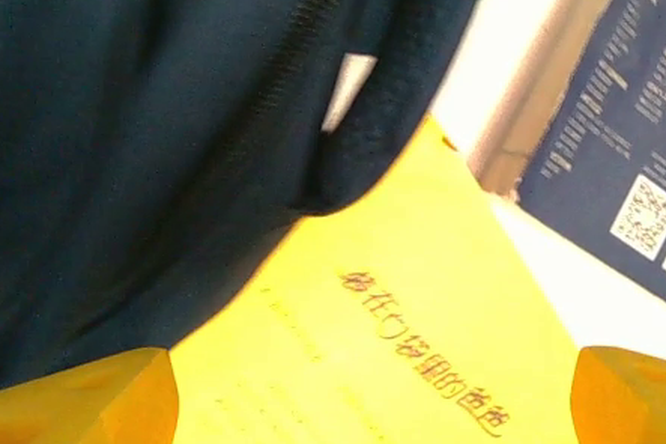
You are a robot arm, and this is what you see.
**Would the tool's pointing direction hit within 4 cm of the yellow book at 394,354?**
nope

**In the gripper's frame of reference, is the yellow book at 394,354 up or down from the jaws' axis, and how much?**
6.6 cm down

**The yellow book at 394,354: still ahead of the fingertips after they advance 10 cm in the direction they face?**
nope

